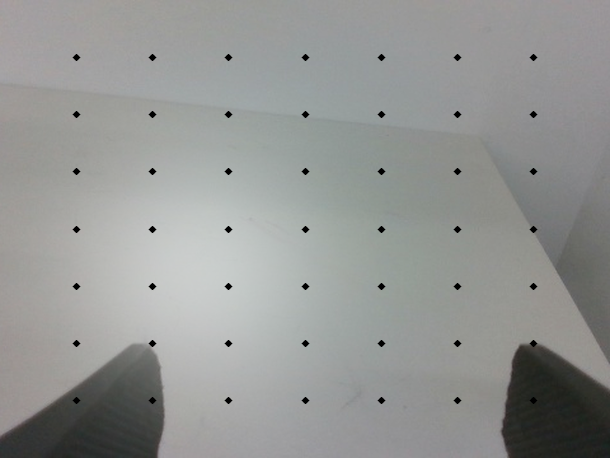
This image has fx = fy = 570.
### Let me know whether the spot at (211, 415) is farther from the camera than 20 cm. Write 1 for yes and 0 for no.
1

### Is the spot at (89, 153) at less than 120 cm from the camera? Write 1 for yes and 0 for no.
1

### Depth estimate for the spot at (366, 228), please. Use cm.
Approx. 47 cm.

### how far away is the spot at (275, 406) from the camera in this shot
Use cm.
Approx. 30 cm.

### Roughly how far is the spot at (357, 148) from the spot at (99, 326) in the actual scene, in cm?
Approx. 34 cm.

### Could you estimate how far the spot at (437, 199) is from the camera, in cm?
Approx. 52 cm.

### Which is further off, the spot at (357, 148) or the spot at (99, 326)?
The spot at (357, 148).

